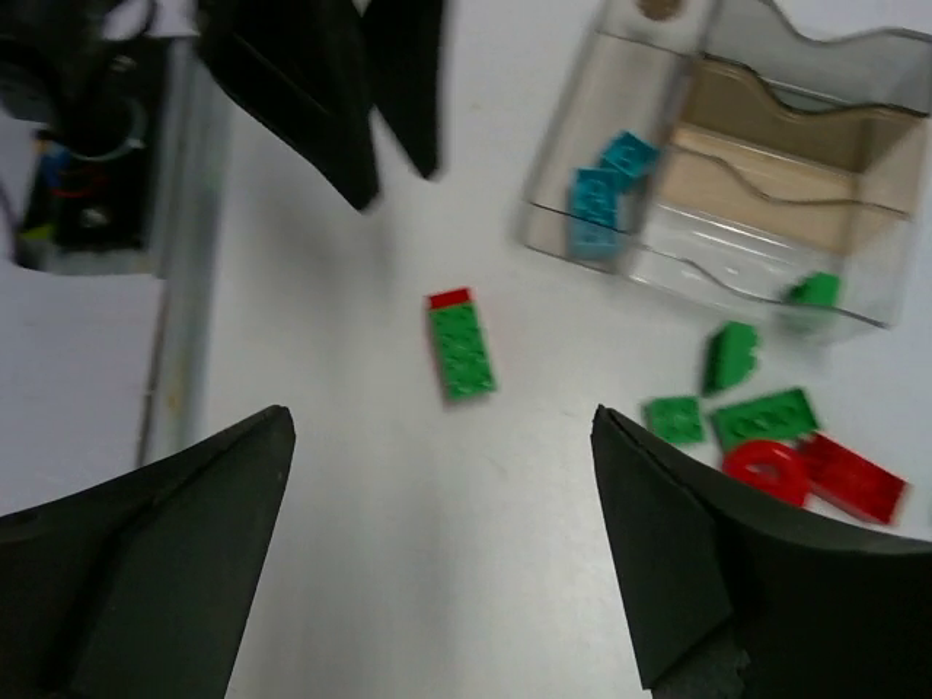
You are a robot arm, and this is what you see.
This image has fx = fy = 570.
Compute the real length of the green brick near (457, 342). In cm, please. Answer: Approx. 6.4cm.
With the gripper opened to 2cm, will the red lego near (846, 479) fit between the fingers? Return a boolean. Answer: False
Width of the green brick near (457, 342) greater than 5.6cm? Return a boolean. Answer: False
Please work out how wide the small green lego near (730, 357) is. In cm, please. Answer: Approx. 3.3cm.
